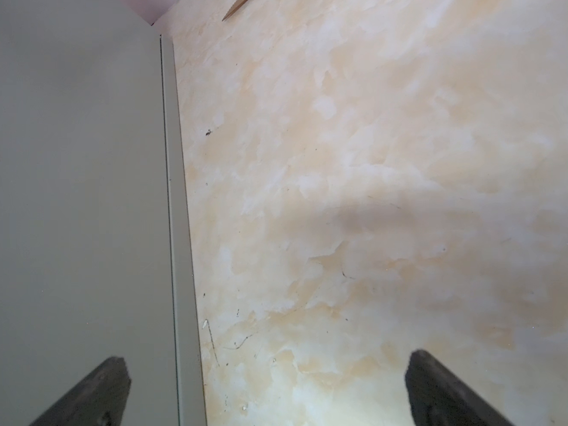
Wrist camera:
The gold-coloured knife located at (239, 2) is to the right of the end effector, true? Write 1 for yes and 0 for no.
0
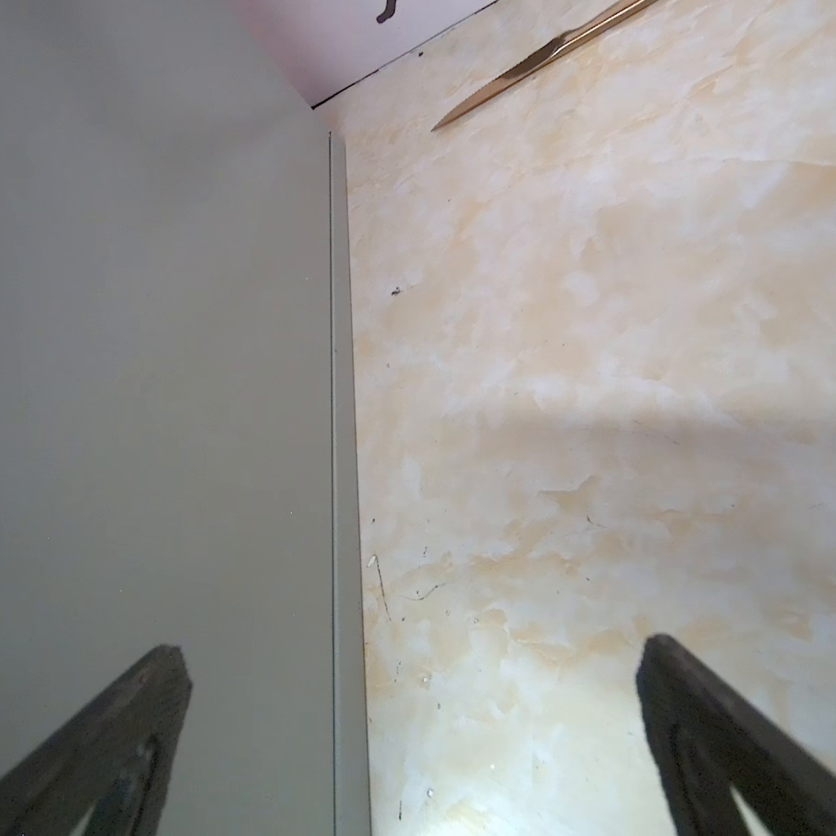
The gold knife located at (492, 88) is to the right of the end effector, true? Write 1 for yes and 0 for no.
1
